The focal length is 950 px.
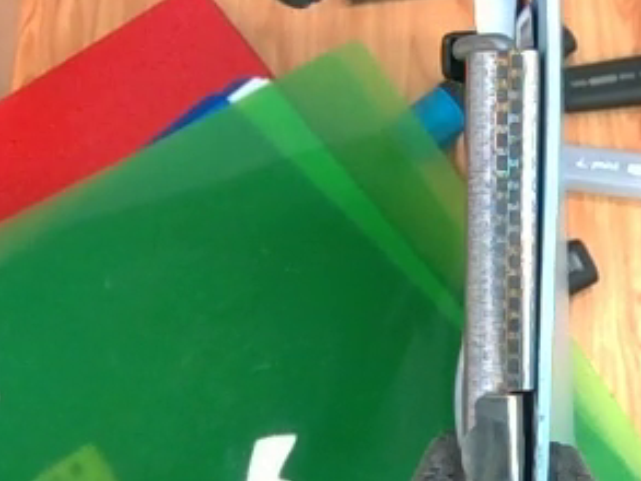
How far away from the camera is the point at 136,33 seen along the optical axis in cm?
50.7

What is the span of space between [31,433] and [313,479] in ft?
0.387

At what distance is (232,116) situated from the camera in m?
0.473

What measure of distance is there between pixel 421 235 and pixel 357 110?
0.232 feet

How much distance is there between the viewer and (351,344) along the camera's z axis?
427mm

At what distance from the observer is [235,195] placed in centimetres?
45.8

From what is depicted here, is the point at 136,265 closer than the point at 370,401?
No

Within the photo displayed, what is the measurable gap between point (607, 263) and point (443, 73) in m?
0.127

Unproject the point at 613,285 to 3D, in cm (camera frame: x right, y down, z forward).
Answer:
(14.4, 2.1, 45.1)

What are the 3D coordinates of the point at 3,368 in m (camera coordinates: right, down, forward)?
(-0.131, 0.056, 0.431)

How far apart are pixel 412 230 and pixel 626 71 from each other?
0.140 metres

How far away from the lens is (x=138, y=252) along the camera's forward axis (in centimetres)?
44.8

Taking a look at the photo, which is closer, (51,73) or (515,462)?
(515,462)

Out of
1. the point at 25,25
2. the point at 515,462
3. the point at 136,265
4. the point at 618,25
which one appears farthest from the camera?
the point at 25,25

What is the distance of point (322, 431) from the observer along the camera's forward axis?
41.3cm

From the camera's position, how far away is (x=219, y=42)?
49.8 centimetres

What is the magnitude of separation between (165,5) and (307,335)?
0.624 feet

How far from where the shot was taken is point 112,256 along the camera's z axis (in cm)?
44.8

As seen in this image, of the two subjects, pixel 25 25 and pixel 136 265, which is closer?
pixel 136 265

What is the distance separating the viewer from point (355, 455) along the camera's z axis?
408 millimetres

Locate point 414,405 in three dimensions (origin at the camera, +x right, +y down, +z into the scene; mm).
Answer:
(42, 73, 415)

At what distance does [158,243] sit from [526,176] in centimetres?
35.4

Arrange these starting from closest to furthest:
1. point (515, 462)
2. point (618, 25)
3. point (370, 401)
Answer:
1. point (515, 462)
2. point (370, 401)
3. point (618, 25)
